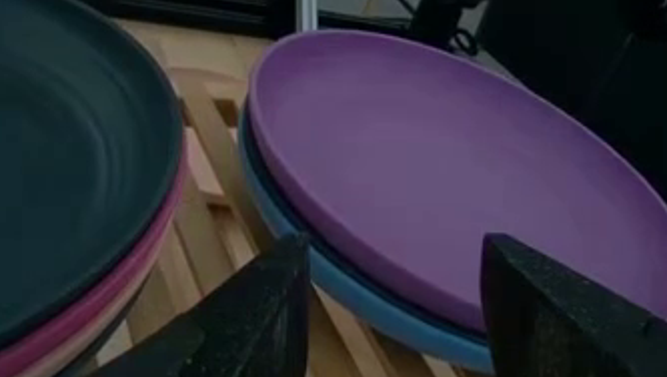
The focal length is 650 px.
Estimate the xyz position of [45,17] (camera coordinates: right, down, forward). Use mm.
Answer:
(-106, -63, 237)

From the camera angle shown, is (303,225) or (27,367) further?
(303,225)

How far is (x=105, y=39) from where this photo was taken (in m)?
0.231

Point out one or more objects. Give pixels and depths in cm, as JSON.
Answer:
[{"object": "magenta plate", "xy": [75, 317], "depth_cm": 14.0}, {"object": "blue plate", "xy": [363, 299], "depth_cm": 19.5}]

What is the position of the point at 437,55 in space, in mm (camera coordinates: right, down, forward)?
(55, -70, 335)

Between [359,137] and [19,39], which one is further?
[359,137]

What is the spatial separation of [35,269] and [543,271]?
134mm

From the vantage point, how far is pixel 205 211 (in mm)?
261

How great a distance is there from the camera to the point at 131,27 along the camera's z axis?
28.50 inches

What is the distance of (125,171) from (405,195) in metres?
0.120

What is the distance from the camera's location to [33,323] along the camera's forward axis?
0.131 meters

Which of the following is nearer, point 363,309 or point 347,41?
point 363,309

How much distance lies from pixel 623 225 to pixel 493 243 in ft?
0.649

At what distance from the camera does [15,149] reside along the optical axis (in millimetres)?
203

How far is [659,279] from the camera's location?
245mm

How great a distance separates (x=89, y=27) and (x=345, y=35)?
126mm

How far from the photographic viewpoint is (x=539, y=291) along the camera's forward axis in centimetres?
8.3

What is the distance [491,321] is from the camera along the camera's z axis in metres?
0.101
